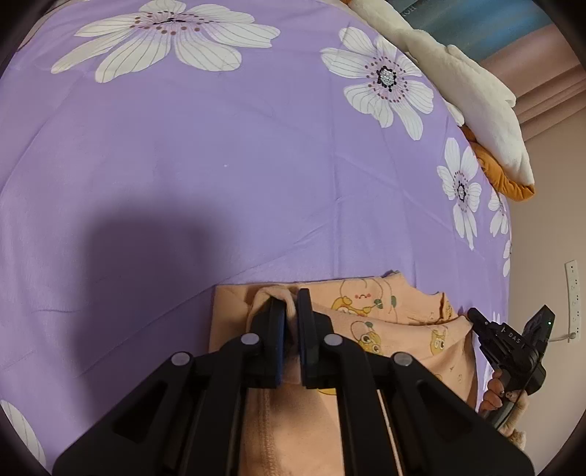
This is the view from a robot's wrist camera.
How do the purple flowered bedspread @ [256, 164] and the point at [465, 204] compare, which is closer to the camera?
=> purple flowered bedspread @ [256, 164]
